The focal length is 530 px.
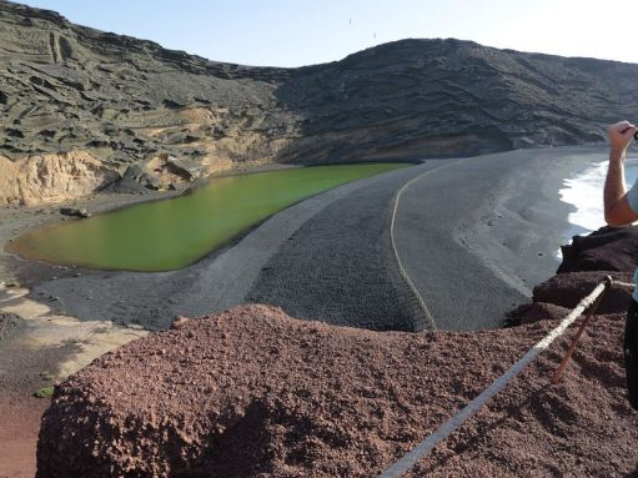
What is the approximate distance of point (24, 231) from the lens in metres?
17.9

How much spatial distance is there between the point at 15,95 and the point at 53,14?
12.4m

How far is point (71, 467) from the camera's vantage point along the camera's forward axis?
2.95 metres

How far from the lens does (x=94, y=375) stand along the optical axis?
128 inches

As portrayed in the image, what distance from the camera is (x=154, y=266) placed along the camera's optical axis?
14.5 meters

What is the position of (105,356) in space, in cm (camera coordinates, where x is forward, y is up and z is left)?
(356, -78, 141)

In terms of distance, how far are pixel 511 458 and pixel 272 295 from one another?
851 cm

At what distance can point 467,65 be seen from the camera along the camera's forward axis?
4468 centimetres

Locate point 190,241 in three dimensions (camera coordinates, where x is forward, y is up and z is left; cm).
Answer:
(1698, -8, 408)

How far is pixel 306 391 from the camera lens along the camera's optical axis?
302 cm

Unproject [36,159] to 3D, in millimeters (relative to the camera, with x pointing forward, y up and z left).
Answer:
(22133, 3291, 11578)

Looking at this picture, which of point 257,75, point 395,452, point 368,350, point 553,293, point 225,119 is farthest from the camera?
point 257,75

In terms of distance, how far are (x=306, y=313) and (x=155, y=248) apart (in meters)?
8.06

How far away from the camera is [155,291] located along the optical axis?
11723mm

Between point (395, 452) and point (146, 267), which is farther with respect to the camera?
point (146, 267)

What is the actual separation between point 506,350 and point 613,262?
5991 mm

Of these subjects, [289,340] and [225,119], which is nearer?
[289,340]

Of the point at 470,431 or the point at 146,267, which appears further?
the point at 146,267

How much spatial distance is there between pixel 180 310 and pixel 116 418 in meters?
7.89

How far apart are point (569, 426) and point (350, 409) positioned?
1148 millimetres

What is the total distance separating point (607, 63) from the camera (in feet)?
169

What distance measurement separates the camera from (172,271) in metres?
13.5

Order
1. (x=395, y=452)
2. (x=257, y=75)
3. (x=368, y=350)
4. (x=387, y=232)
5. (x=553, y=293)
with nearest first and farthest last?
1. (x=395, y=452)
2. (x=368, y=350)
3. (x=553, y=293)
4. (x=387, y=232)
5. (x=257, y=75)
